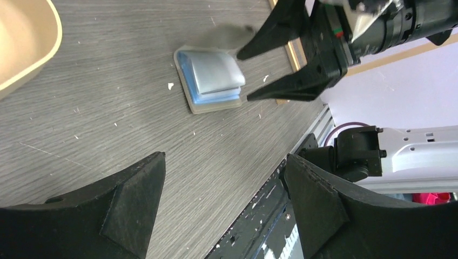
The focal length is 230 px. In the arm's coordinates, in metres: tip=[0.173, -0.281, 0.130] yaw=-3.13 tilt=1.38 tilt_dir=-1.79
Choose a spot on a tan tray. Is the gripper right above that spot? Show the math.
Tan tray: at (31, 26)
Where the gripper would land: (135, 181)
Gap right in the image ≈ -0.108 m
Gap up in the image ≈ 0.092 m
Image right, in the arm's axes = (cos(yaw), sin(yaw)) = (cos(-3.13), sin(-3.13)) = (-1.000, -0.012)
Image up, in the arm's axes = (-sin(yaw), cos(yaw)) = (0.012, -1.000)
Move = gap right × image right + gap up × image up = -0.108 × (-1.000, -0.012) + 0.092 × (0.012, -1.000) = (0.109, -0.091) m
Goal = tip + move = (0.173, -0.281) + (0.109, -0.091) = (0.282, -0.372) m
Distance to move = √(0.109² + (-0.091)²) = 0.142 m
Lined up (within 0.02 m)? 0.142 ≥ 0.02, so no
